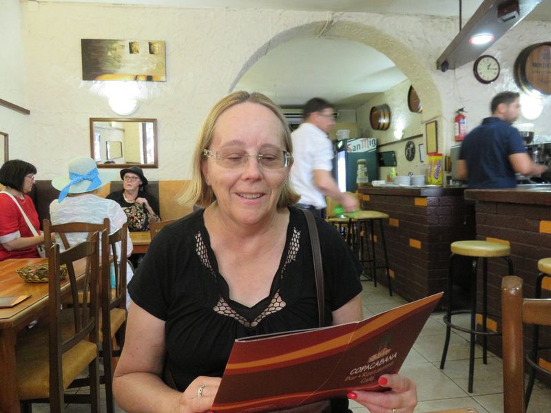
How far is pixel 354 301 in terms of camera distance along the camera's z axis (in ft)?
3.83

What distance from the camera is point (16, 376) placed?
65.5 inches

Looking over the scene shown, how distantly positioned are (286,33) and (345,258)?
15.5 ft

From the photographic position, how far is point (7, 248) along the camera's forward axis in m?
3.05

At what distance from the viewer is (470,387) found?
2.65 meters

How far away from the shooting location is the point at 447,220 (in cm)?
407

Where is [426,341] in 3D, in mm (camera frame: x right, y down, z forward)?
(1248, 1118, 3475)

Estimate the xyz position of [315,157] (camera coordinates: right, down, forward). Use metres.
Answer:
(0.31, -0.37, 3.23)

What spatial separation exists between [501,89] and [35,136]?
19.4ft

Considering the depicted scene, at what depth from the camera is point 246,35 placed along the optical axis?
204 inches

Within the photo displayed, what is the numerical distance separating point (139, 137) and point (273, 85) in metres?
4.80

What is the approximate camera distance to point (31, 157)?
495cm

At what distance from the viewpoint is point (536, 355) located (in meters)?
2.44

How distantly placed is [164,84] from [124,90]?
47 centimetres

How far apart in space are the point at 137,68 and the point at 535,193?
433 centimetres

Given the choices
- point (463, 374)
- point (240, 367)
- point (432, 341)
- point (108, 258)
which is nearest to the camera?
point (240, 367)

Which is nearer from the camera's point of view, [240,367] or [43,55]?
[240,367]

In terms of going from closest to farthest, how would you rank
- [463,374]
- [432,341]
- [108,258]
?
[108,258] → [463,374] → [432,341]

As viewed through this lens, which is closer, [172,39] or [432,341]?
[432,341]

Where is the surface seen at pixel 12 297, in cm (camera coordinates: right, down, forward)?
(-115, 40, 185)

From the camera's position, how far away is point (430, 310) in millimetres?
854

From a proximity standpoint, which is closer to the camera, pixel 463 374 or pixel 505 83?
pixel 463 374

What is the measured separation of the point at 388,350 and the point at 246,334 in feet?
1.20
